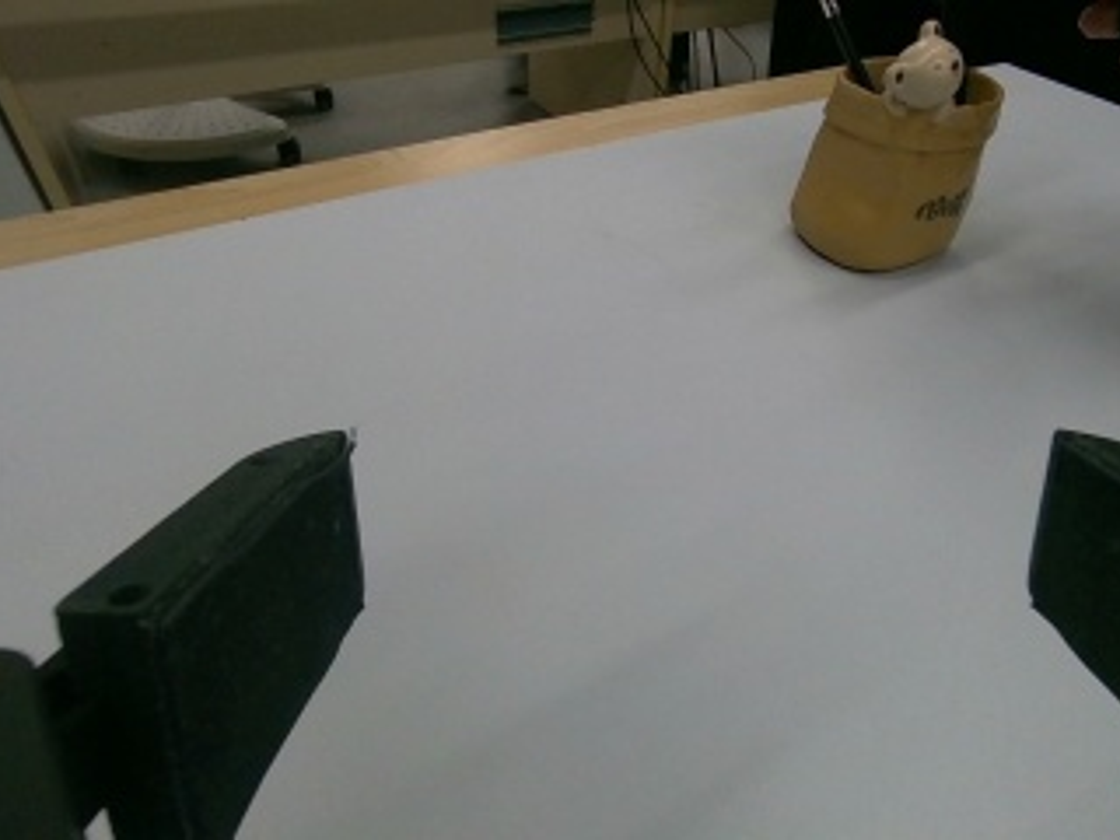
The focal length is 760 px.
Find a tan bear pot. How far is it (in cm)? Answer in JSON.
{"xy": [880, 201], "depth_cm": 33.6}
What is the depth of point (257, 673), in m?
0.067
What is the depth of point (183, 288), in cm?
32.3
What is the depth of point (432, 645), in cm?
20.4
